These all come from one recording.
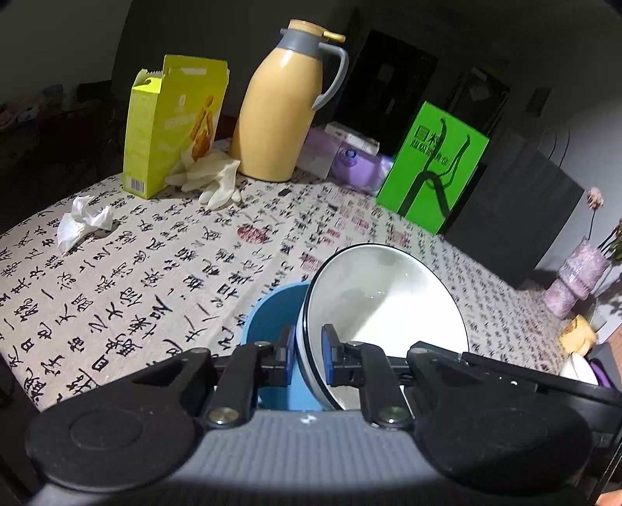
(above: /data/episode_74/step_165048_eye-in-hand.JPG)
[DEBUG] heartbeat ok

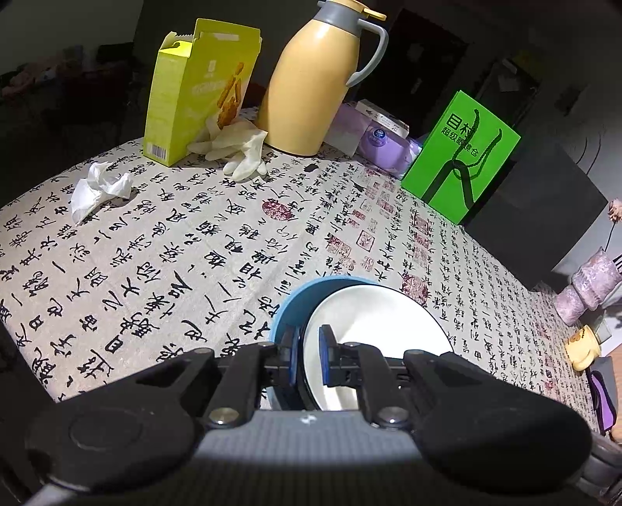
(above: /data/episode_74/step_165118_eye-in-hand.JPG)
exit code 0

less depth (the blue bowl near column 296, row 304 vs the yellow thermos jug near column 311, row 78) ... the blue bowl
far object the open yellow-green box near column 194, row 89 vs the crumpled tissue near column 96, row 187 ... the open yellow-green box
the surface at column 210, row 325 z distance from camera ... 23.8 cm
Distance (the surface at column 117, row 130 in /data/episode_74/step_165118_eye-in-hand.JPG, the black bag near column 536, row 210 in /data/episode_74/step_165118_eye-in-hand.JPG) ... 209.5 cm
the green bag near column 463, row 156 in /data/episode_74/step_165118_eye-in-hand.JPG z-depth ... 57.8 cm
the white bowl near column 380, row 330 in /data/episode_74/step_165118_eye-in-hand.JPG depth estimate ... 20.5 cm
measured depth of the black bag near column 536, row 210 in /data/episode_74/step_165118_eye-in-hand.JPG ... 54.7 cm
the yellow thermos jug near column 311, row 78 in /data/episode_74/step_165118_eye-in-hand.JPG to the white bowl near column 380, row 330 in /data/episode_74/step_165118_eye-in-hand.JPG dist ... 43.6 cm
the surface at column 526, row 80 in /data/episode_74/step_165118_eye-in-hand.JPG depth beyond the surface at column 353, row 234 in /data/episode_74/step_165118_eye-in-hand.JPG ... 162.2 cm
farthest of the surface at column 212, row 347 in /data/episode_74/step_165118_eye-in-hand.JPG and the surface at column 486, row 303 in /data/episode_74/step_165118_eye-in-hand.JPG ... the surface at column 486, row 303 in /data/episode_74/step_165118_eye-in-hand.JPG
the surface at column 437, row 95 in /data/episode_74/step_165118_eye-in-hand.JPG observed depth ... 348.3 cm
